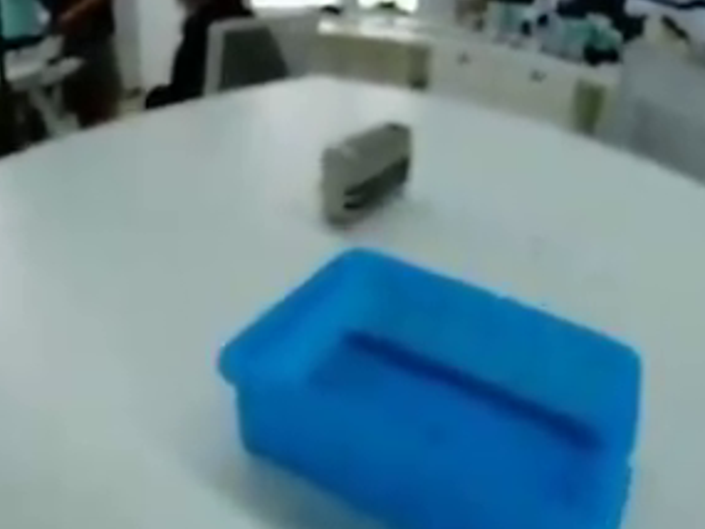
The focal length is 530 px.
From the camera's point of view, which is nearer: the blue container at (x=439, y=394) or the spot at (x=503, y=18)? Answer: The blue container at (x=439, y=394).
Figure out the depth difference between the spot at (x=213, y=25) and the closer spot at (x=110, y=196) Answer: Approx. 95.1 cm.
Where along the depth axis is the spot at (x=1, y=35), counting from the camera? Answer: Approx. 135.8 cm.
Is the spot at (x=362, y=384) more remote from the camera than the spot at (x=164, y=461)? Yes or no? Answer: Yes.
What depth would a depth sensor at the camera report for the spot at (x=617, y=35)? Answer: Approx. 462.0 cm.
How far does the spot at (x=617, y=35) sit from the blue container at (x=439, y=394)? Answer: Approx. 573.6 cm.
